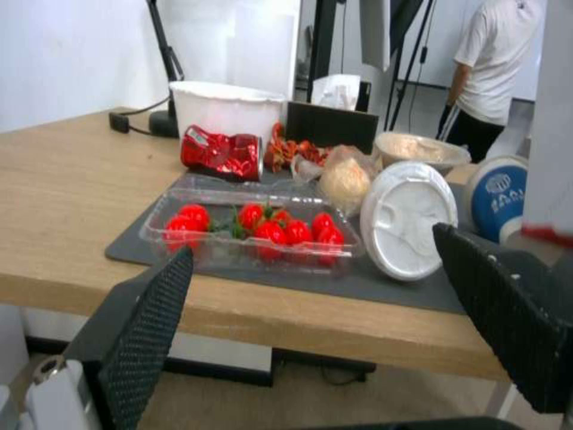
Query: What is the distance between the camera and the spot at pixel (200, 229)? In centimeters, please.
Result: 27.7cm
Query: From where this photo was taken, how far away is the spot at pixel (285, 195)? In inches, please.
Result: 15.7in
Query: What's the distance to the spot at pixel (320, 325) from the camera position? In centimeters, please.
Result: 22.2cm
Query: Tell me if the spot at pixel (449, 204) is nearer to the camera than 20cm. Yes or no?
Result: no
